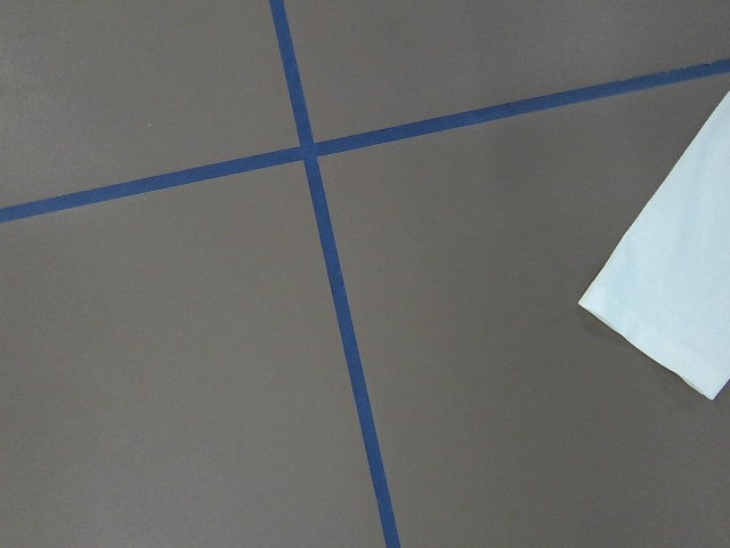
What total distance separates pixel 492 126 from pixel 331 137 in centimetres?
11.5

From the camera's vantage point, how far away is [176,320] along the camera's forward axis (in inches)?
14.68

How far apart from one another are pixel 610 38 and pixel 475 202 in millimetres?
156

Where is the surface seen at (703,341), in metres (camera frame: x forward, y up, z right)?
(0.380, -0.047, 0.243)

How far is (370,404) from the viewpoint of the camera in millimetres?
376

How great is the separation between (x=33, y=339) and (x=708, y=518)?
498 millimetres

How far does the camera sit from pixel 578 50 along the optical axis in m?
0.382

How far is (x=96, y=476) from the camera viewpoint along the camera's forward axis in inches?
14.60

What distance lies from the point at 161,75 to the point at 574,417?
380 mm

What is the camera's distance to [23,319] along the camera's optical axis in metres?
0.370

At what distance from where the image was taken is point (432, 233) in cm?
37.8

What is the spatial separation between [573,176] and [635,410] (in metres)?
0.174

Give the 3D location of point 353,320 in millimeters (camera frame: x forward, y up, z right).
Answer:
(376, -31, -9)

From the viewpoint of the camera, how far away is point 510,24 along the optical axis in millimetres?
381

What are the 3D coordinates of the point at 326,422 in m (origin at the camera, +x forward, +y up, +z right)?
(0.375, -0.103, -0.027)

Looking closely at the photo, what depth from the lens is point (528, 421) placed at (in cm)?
37.8

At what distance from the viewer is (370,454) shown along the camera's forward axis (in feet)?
1.231

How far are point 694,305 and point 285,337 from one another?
0.962 feet
